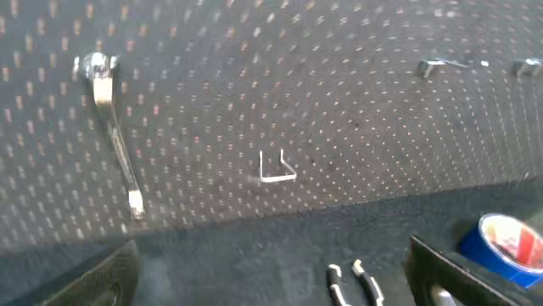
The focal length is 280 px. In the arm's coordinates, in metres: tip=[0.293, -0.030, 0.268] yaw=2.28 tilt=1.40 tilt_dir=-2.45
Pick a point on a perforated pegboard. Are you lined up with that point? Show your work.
Perforated pegboard: at (255, 76)
Where the gripper would land if lowered vertically: below the picture
Error right in the picture ~ -0.024 m
Error up in the picture ~ 0.227 m
Picture right, in the arm's axes = (cos(yaw), sin(yaw)) = (cos(2.28), sin(2.28)) = (-0.651, 0.759)
Picture up, in the arm's axes = (-sin(yaw), cos(yaw)) = (-0.759, -0.651)
Move = error right * picture right + error up * picture up = -0.024 * (-0.651, 0.759) + 0.227 * (-0.759, -0.651) = (-0.157, -0.166) m
New position = tip + move = (0.293, -0.030) + (-0.157, -0.166) = (0.136, -0.196) m
Length of the move = sqrt((-0.157)**2 + (-0.166)**2) = 0.228 m
Lined up (within 0.02 m)? 0.228 >= 0.02, so no
